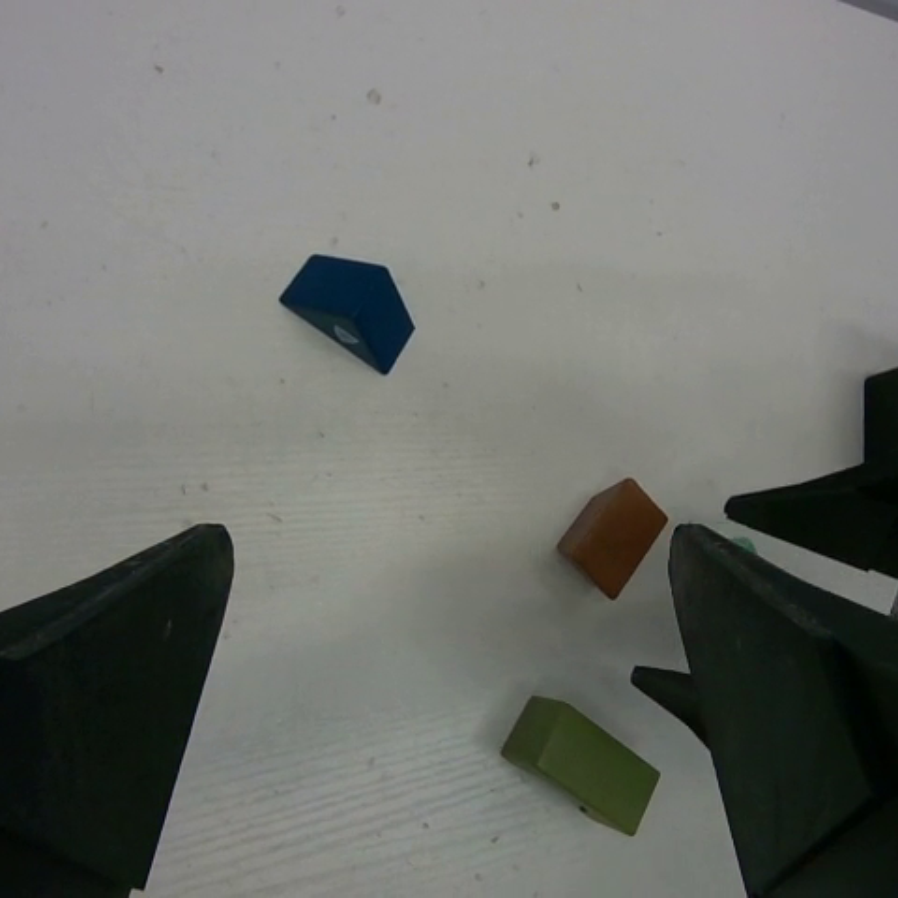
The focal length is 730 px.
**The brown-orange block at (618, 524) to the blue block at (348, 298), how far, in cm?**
15.9 cm

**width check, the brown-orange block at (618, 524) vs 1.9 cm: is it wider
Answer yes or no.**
yes

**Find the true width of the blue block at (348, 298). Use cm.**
3.7 cm

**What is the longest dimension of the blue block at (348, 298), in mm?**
55 mm

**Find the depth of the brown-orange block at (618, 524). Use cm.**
34.3 cm

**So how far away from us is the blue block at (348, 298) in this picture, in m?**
0.305 m

